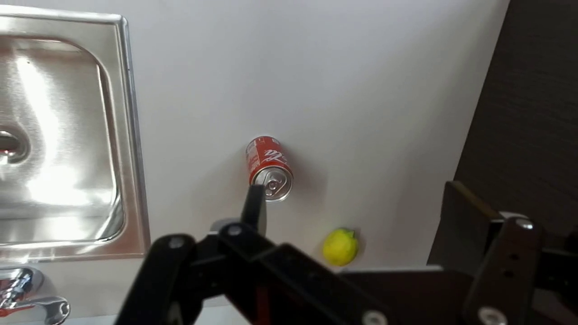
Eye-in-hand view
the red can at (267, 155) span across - 0.054m
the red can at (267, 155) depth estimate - 0.426m
